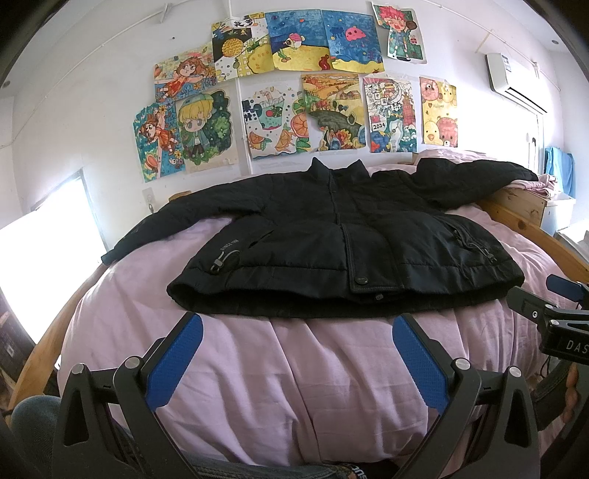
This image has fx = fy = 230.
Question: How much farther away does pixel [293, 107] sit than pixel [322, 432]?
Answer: 69.1 centimetres

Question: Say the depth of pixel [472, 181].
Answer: 45.6 centimetres

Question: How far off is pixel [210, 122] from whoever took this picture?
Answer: 80.3 centimetres

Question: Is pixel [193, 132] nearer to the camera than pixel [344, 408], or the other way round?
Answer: Pixel [344, 408]

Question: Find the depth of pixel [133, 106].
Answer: 69.6 centimetres

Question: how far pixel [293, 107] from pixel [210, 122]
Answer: 35.9 centimetres

